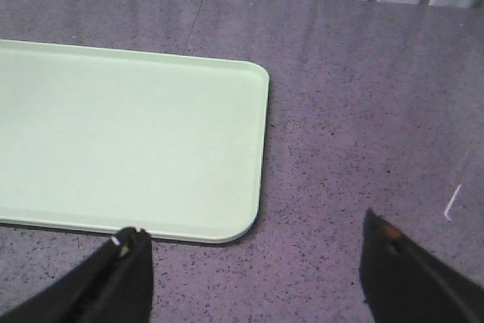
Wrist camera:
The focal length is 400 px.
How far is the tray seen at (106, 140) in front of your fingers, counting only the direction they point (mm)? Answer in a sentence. The approach depth from the fingertips to the tray seen at (106, 140) is about 276 mm.
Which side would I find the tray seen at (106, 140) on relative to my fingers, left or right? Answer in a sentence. The side of the gripper that the tray seen at (106, 140) is on is the left.
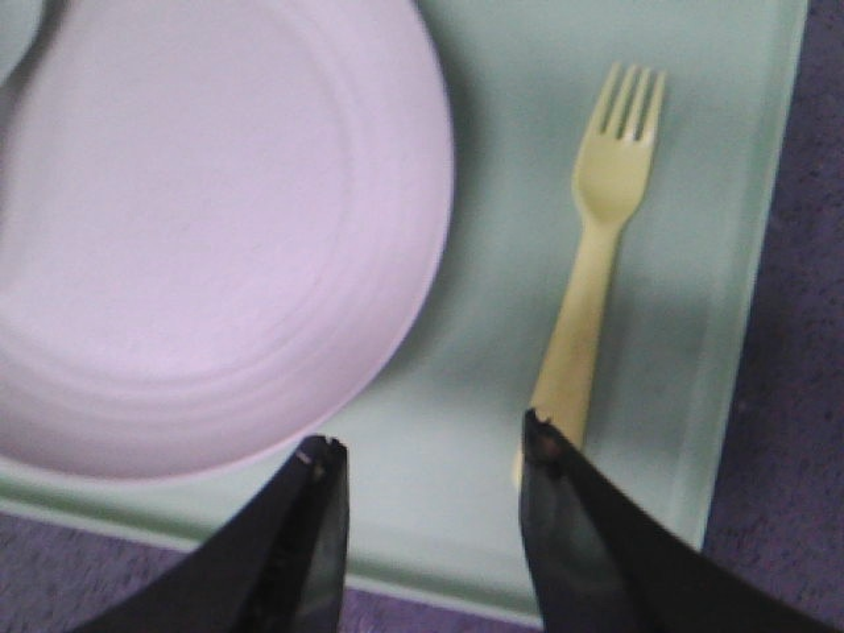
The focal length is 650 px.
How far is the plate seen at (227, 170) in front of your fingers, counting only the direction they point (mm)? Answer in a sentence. The approach depth from the fingertips to the plate seen at (227, 170) is about 143 mm.
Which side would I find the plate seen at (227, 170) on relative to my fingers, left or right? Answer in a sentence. The side of the gripper that the plate seen at (227, 170) is on is the left.
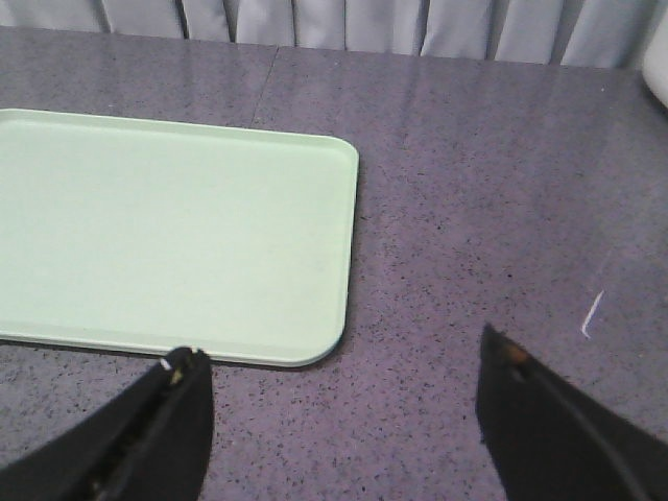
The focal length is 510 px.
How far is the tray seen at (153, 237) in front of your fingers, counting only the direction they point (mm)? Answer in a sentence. The approach depth from the fingertips to the tray seen at (153, 237) is about 277 mm.
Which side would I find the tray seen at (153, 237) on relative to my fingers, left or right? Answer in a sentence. The side of the gripper that the tray seen at (153, 237) is on is the left.
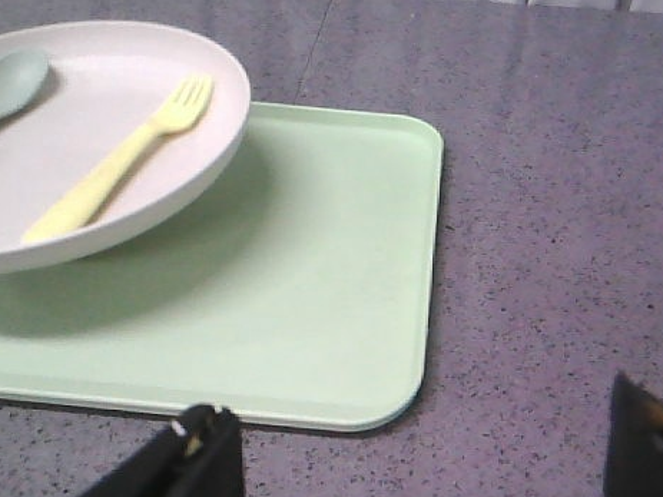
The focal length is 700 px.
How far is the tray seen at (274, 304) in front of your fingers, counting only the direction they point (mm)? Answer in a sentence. The approach depth from the fingertips to the tray seen at (274, 304) is about 245 mm.
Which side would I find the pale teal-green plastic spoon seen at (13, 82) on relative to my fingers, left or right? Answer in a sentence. The side of the gripper that the pale teal-green plastic spoon seen at (13, 82) is on is the left.
